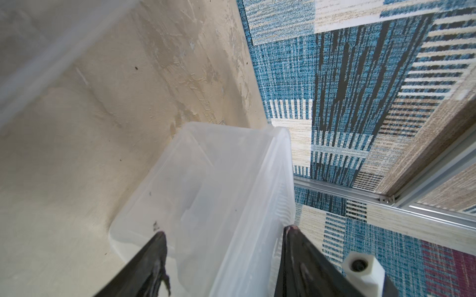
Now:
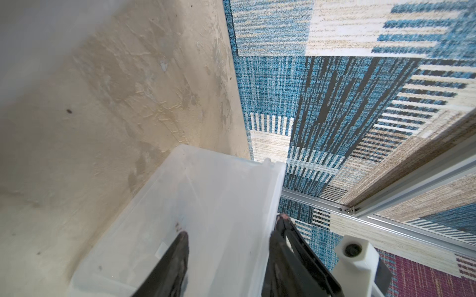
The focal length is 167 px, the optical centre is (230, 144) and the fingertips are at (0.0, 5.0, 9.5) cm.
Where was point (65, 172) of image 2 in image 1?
[134, 109]
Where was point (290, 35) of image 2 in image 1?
[298, 16]
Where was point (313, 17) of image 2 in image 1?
out of view
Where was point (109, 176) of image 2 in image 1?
[158, 121]
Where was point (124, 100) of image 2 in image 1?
[166, 67]
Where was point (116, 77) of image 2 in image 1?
[162, 50]
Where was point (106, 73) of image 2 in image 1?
[155, 46]
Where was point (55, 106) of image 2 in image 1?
[129, 63]
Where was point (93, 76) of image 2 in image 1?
[148, 47]
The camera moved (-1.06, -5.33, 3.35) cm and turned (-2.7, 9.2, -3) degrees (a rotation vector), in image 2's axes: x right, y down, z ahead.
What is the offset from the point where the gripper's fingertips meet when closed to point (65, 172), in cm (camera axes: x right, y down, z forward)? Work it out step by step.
In image 1: (134, 109)
Lens distortion: small
With the camera's turn undone = (134, 109) rotated by (2.7, -9.2, 3) degrees = (95, 90)
Shift in y = 90 − 172 = -82 px
Pixels from centre = 90 − 144 = -54 px
Depth = (focal length × move down − pixels from centre × move ahead) / shift = (167 × (-5.33) − (-54) × 3.35) / (-82) = (-890.11 − (-180.9)) / (-82) = -709.21 / (-82) = 8.6 cm
Right of the camera = (x − centre x) × depth / focal length = (65 − 230) × 8.6 / 167 = -8.5 cm
Down from the camera = (y − centre y) × depth / focal length = (172 − 144) × 8.6 / 167 = 1.4 cm
Offset = (right, down, depth) − fingertips = (-8.5, 1.4, 8.6) − (0.0, 5.0, 9.5) = (-8.5, -3.6, -0.9) cm
Between the fingers? no
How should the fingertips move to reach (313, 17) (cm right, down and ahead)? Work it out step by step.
In image 1: out of view, so can't triangulate
Estimated depth ≈ 22.1 cm
Right of the camera ≈ 11.0 cm
Down from the camera ≈ -15.9 cm
Offset = (right, down, depth) − fingertips = (11.0, -15.9, 22.1) − (0.0, 5.0, 9.5) = (11.0, -20.9, 12.6) cm
Between the fingers? no
